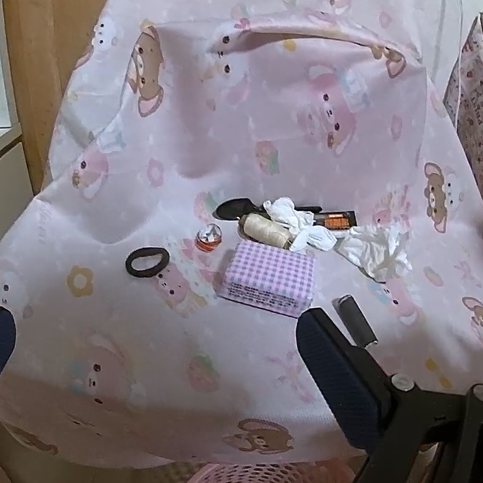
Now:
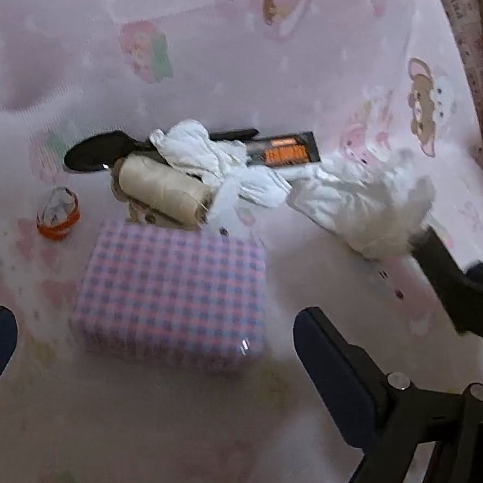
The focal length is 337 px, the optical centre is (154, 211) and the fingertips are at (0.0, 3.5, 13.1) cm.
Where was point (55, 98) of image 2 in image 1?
[214, 175]
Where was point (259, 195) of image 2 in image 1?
[318, 242]
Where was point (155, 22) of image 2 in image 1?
[273, 142]
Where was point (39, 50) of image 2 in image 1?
[212, 147]
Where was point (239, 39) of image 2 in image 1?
[314, 156]
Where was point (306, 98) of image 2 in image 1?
[350, 189]
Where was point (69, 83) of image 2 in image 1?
[224, 168]
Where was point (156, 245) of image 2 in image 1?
[267, 251]
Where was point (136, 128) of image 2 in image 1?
[256, 198]
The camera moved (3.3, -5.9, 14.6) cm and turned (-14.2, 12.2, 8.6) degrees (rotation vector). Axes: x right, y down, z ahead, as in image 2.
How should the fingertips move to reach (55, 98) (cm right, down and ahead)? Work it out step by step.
Same point in image 1: (214, 175)
Lens distortion: too large to triangulate
Estimated depth ~ 17.1 cm
Right of the camera ~ -5.4 cm
Down from the camera ~ -6.2 cm
From the fingertips = (right, down, depth) - fingertips = (-5.4, -6.2, 17.1) - (0.0, 3.5, 13.1) = (-5.4, -9.7, 4.0) cm
Would closing now pinch that exact spot? no
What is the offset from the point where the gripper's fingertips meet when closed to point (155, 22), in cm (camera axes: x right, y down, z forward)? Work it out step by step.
Same point in image 1: (273, 142)
Lens distortion: too large to triangulate
Estimated depth ~ 14.6 cm
Right of the camera ~ 0.0 cm
Down from the camera ~ -9.2 cm
From the fingertips = (right, down, depth) - fingertips = (0.0, -9.2, 14.6) - (0.0, 3.5, 13.1) = (0.0, -12.7, 1.5) cm
Would closing now pinch that exact spot? no
